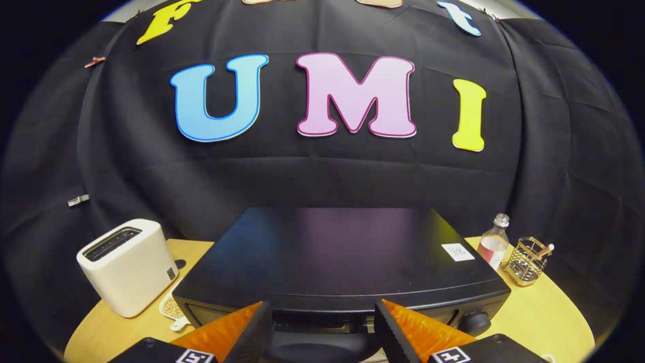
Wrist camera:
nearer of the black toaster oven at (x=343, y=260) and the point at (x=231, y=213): the black toaster oven at (x=343, y=260)
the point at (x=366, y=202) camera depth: 701mm
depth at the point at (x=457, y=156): 682mm
